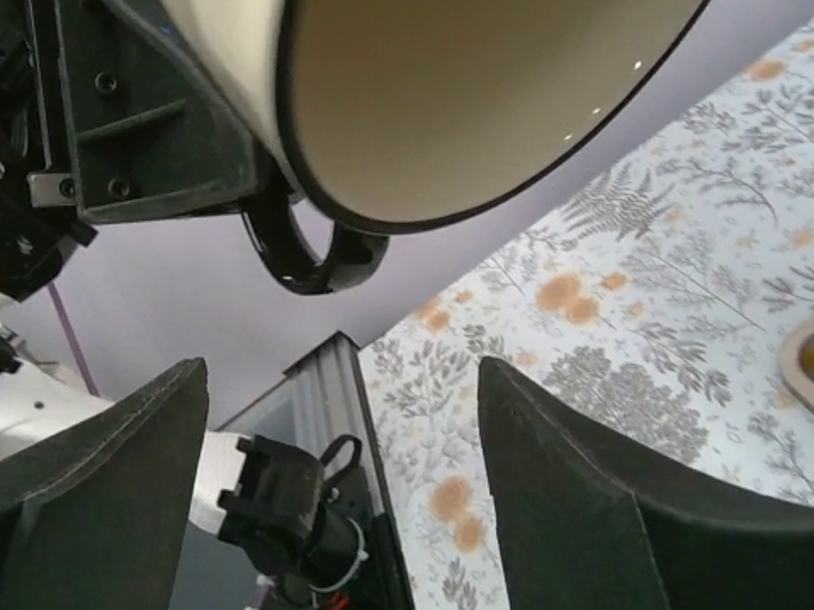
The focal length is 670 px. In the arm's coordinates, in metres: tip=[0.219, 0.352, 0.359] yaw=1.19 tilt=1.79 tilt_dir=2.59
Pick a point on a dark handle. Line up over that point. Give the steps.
Dark handle: pixel (356, 254)
Spot straight below the gripper: below the image
Offset right in the image ~ 0.019 m
Offset up in the image ~ 0.002 m
Image right, in the arm's axes = (cos(yaw), sin(yaw)) = (cos(1.19), sin(1.19)) = (0.372, 0.928)
Image up, in the arm's axes = (-sin(yaw), cos(yaw)) = (-0.928, 0.372)
Move = offset right * image right + offset up * image up = 0.019 * (0.372, 0.928) + 0.002 * (-0.928, 0.372) = (0.005, 0.018) m
New position = tip + move = (0.219, 0.352) + (0.005, 0.018) = (0.224, 0.370) m
Distance to move = sqrt(0.005**2 + 0.018**2) = 0.019 m
Lined up to begin with (within 0.02 m)? 0.019 < 0.02, so yes
